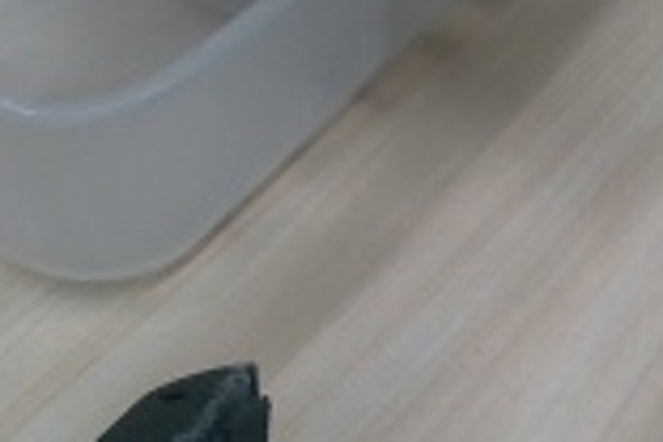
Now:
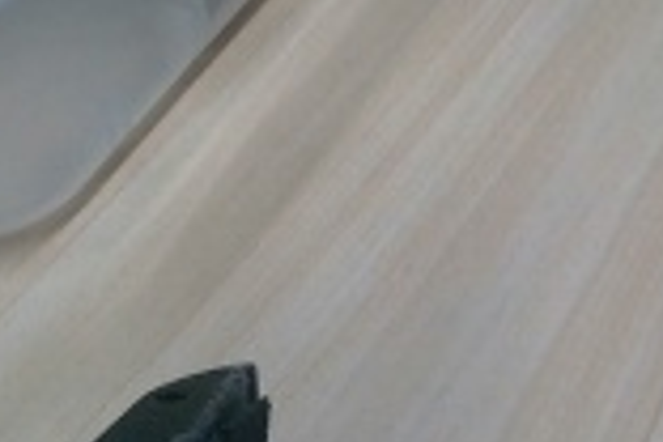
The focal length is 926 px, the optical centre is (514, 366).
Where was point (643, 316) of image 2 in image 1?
out of view
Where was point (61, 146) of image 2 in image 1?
[188, 207]
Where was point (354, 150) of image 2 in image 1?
[436, 238]
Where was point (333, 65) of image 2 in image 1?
[421, 159]
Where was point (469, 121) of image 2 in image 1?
[540, 223]
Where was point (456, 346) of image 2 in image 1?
[517, 424]
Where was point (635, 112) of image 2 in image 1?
out of view
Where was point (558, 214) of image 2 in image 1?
[615, 315]
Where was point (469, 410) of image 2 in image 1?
out of view
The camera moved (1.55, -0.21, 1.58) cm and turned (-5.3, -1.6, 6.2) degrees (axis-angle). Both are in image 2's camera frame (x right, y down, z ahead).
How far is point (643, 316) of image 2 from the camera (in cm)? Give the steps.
Same point in image 1: out of view, so can't triangulate
Estimated depth ≈ 16.4 cm
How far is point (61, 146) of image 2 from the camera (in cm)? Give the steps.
Same point in image 1: (188, 207)
Lens distortion: small
Without the rotation = (188, 207) rotated by (5.3, 1.6, -6.2) degrees = (191, 155)
Parallax in x = 191 - 61 = 130 px
Pixels from centre = 191 - 514 = -323 px
Depth = (focal length × move right - pixels from centre × move ahead) / parallax = (926 × 1.55 - (-323) × 1.58) / 130 = (1435.3 - (-510.34)) / 130 = 1945.64 / 130 = 15.0 cm
